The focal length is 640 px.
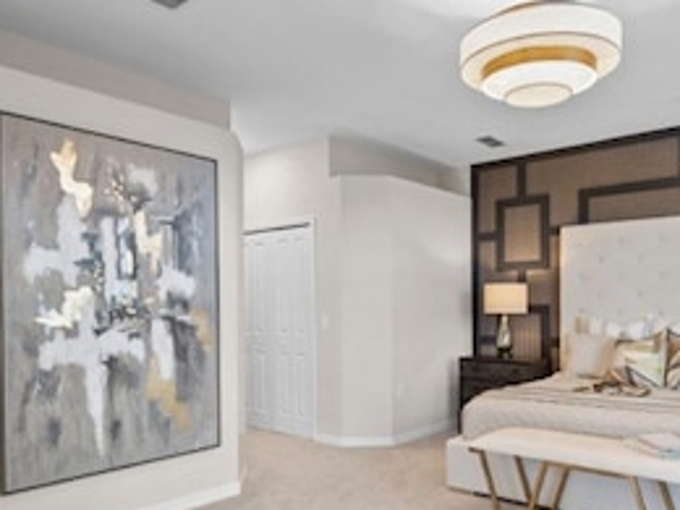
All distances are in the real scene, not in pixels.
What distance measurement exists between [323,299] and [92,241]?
2794 millimetres

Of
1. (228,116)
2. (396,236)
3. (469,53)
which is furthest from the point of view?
(396,236)

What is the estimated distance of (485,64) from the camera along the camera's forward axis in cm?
303

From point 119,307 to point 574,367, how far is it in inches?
148

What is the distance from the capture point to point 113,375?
3.46 meters

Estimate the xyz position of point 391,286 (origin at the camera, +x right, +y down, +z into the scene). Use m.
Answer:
(0.46, 0.32, 5.89)

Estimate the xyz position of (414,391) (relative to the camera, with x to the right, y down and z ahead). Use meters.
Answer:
(0.71, 1.33, 6.05)

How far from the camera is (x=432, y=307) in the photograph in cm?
634

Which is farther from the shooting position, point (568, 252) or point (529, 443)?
point (568, 252)

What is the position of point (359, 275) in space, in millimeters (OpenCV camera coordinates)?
(173, 222, 5847)

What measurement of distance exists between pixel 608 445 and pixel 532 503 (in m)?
0.51

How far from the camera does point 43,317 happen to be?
3194mm

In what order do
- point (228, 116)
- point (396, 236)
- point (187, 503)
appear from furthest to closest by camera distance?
point (396, 236)
point (228, 116)
point (187, 503)

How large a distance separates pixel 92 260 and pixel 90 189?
1.22ft

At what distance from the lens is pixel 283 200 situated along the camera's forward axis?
6.31 m

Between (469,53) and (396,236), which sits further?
(396,236)

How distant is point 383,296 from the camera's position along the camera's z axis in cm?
587

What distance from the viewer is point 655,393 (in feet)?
14.0

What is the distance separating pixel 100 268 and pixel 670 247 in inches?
177

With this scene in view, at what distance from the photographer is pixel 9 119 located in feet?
10.4

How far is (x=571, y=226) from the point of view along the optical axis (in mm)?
6121

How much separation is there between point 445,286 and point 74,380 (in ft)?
13.4
